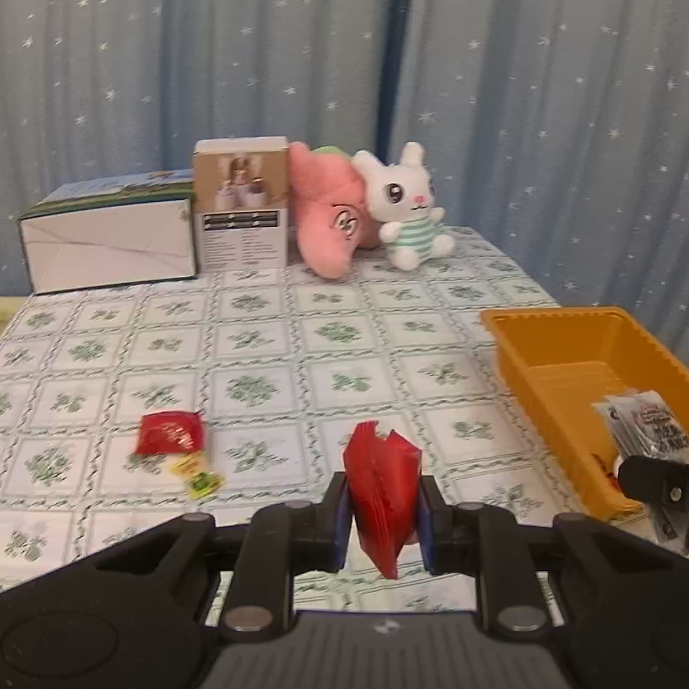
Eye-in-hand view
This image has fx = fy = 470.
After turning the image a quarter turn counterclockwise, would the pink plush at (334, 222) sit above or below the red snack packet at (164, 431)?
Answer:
above
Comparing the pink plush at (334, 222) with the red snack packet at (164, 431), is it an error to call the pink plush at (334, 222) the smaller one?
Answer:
yes
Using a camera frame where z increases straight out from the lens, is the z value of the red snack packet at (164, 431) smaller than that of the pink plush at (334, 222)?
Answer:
yes
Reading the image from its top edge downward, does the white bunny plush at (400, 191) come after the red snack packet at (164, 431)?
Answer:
no
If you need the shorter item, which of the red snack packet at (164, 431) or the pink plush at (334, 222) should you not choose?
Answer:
the pink plush
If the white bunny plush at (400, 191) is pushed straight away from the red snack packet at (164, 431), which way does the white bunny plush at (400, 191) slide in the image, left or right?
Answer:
right
